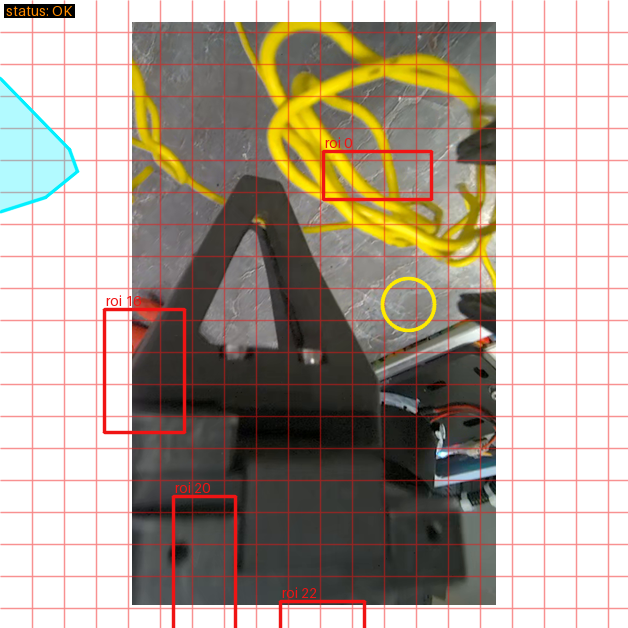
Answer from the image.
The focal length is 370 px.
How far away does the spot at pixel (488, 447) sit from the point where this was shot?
34.4 cm.
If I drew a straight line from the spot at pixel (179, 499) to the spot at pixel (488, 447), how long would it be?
32.1 cm.
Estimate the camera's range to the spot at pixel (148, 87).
24.8 cm.
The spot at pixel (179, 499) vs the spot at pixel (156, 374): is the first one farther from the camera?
No.
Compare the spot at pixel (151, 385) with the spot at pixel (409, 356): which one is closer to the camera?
The spot at pixel (151, 385).
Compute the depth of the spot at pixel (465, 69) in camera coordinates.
19.3 cm.
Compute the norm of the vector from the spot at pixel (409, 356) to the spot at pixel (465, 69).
21.6 cm.
